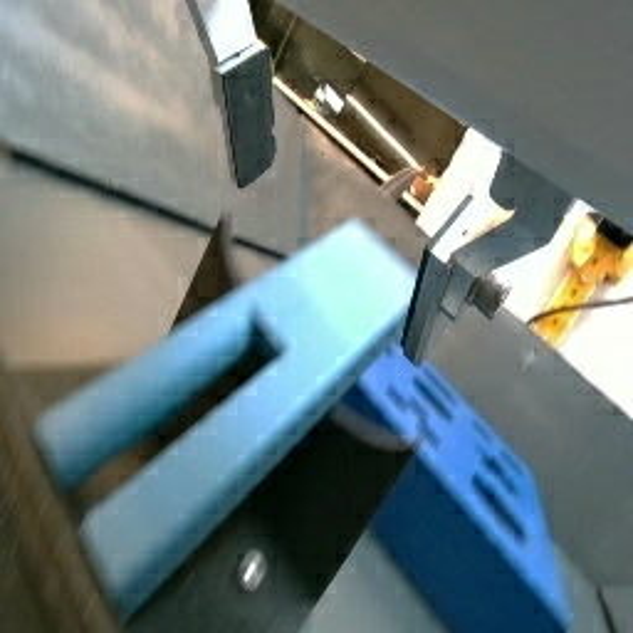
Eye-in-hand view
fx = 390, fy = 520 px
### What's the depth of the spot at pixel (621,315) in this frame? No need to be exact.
The spot at pixel (621,315) sits about 0.54 m away.

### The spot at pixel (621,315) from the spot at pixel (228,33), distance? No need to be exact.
My estimate is 0.62 m.

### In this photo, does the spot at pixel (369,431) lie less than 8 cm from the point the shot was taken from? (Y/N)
N

